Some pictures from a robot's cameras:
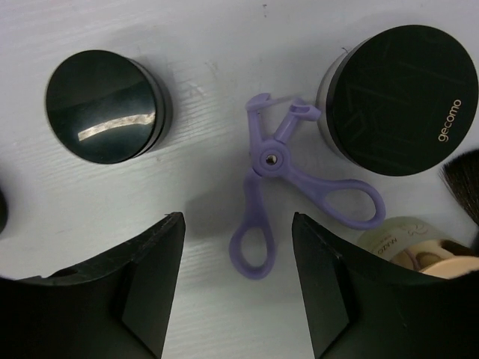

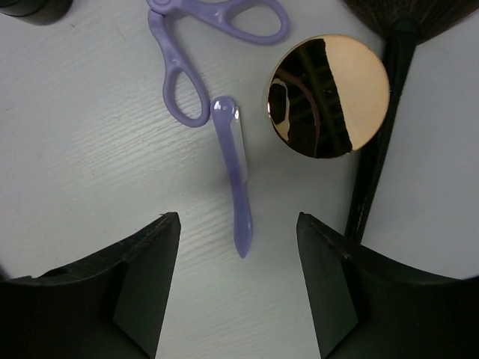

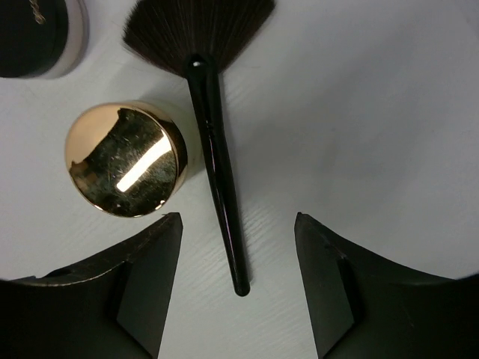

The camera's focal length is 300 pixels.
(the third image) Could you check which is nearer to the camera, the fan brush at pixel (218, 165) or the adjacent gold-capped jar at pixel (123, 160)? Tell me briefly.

Looks like the adjacent gold-capped jar.

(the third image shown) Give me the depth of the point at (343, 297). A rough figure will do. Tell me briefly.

About 0.08 m from the camera.

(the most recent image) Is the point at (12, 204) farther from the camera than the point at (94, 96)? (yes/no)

Yes.

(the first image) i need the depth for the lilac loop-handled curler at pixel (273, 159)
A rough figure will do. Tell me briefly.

About 0.15 m from the camera.

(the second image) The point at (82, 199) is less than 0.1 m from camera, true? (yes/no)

No.

